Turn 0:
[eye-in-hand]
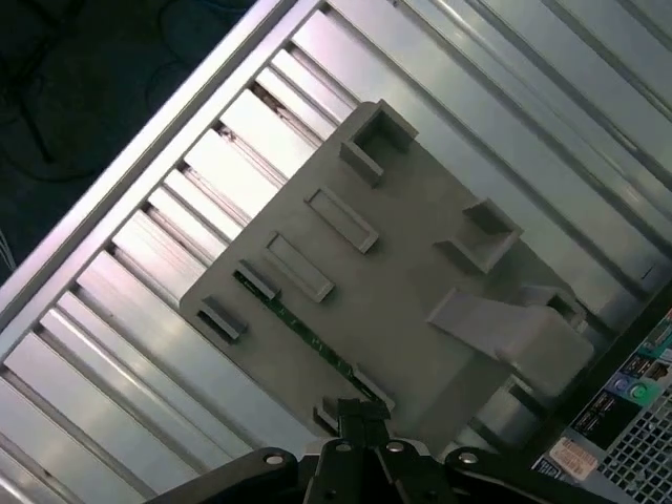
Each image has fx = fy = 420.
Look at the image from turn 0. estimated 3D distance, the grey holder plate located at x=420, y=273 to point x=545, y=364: 0.14 m
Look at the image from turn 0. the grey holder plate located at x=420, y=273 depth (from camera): 0.30 m
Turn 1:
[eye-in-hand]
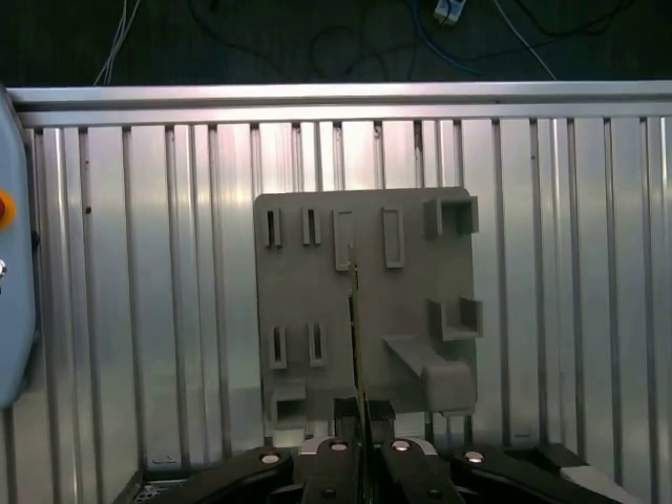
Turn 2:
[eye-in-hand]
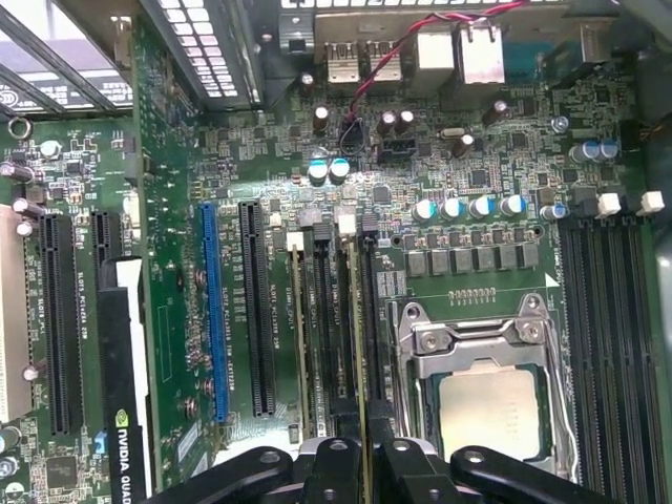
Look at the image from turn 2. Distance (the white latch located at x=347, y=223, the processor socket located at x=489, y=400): 0.10 m
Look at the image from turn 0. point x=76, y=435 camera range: 0.31 m
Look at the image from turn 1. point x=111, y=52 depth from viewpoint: 1.22 m
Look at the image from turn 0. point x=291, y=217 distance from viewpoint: 0.30 m
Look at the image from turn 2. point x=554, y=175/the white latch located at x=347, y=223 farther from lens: point x=554, y=175
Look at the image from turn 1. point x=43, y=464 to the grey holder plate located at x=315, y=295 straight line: 0.30 m
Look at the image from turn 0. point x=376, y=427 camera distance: 0.14 m
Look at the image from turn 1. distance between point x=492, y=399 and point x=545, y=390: 0.06 m
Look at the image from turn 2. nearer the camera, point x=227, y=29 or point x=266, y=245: point x=227, y=29
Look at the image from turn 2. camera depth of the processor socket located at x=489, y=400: 0.18 m
